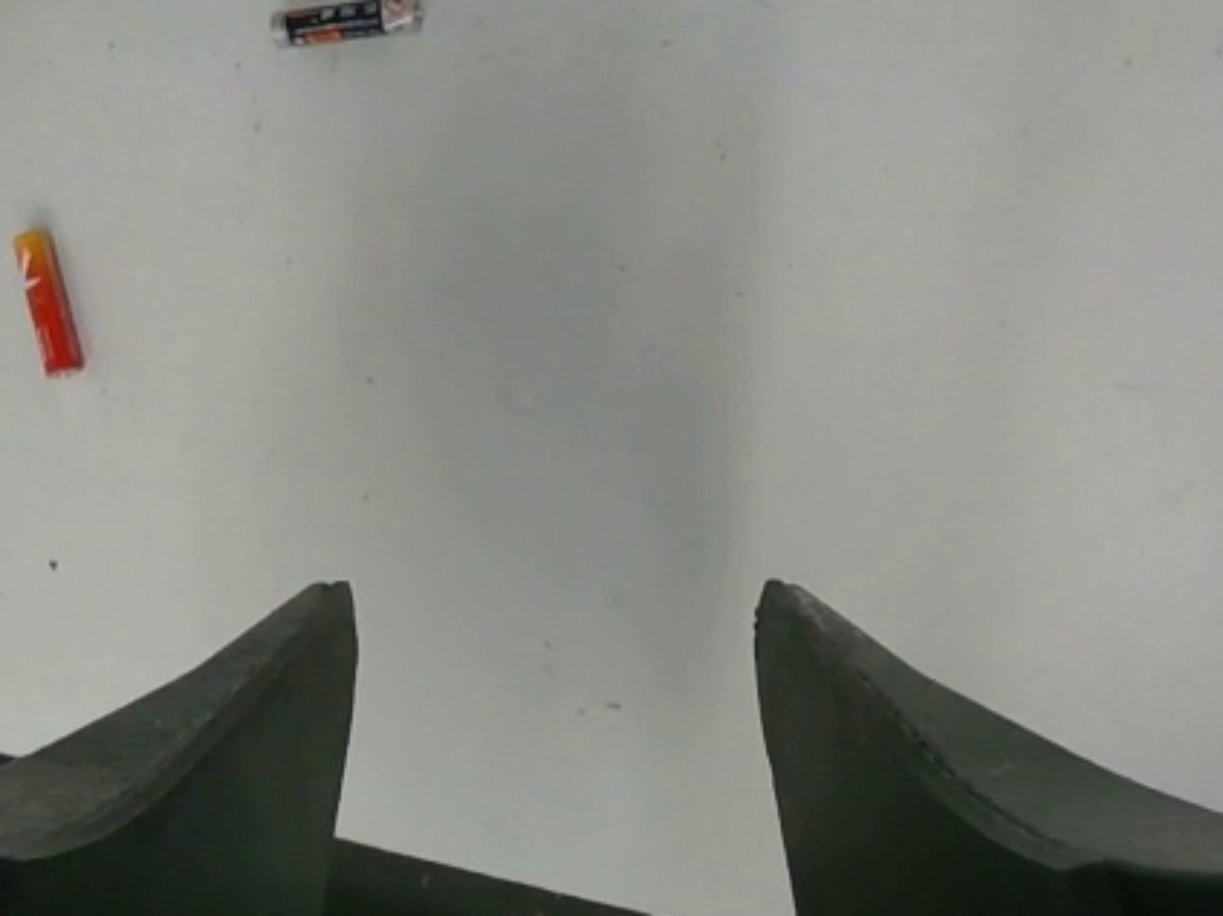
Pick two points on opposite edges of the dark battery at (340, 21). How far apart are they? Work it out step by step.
Real span ~ 4.4 cm
Edges: (273, 32), (421, 9)
Span in the image = sqrt((421 - 273)**2 + (32 - 9)**2) = 150 px
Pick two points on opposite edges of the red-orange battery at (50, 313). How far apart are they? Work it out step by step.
Real span ~ 4.5 cm
Edges: (29, 229), (65, 374)
Span in the image = sqrt((65 - 29)**2 + (374 - 229)**2) = 149 px
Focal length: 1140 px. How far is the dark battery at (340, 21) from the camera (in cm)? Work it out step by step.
Depth = focal length * real span / span in the image = 1140 * 4.4 / 150 = 33.4 cm
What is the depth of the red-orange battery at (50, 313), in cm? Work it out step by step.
Depth = focal length * real span / span in the image = 1140 * 4.5 / 149 = 34.4 cm
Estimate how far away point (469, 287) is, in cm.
31.6
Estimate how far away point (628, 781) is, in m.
0.313
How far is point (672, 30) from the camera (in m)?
0.303
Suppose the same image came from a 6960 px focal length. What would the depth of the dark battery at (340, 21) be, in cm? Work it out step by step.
Depth = focal length * real span / span in the image = 6960 * 4.4 / 150 = 204.2 cm
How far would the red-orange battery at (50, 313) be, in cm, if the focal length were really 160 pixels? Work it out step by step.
Depth = focal length * real span / span in the image = 160 * 4.5 / 149 = 4.8 cm
